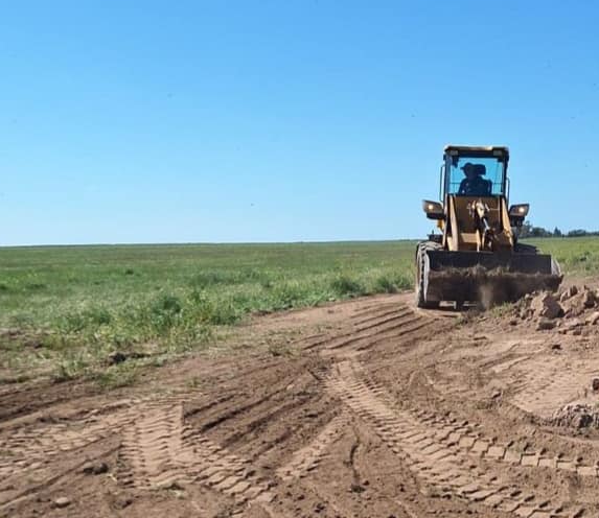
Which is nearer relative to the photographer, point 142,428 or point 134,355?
point 142,428

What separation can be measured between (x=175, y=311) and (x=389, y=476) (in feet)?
39.1

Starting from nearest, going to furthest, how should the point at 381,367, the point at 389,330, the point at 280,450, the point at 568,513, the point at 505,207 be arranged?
the point at 568,513 → the point at 280,450 → the point at 381,367 → the point at 389,330 → the point at 505,207

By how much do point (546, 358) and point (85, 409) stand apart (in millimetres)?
5875

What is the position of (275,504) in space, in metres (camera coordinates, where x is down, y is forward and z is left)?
(1.85, 5.61, 0.18)

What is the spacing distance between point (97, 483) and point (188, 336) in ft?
24.5

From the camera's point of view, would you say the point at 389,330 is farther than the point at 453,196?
No

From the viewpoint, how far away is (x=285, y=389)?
9378 mm

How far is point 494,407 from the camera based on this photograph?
26.1 ft

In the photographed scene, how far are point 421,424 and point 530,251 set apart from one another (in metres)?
9.20

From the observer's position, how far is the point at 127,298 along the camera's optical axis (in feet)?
74.7

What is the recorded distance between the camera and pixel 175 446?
7.18 m

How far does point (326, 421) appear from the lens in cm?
791

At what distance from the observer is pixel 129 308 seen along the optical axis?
1821cm

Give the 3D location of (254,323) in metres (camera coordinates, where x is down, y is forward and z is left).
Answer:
(1.35, 15.90, 0.93)

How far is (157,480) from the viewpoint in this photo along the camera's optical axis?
245 inches

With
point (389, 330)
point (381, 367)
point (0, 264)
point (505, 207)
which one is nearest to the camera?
point (381, 367)

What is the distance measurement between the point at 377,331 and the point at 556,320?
334 centimetres

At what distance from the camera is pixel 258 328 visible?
14947 millimetres

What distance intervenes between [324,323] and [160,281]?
1883 centimetres

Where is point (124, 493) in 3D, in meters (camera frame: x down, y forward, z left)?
(1.84, 5.96, 1.36)

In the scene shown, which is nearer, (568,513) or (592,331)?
(568,513)

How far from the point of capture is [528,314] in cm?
1282
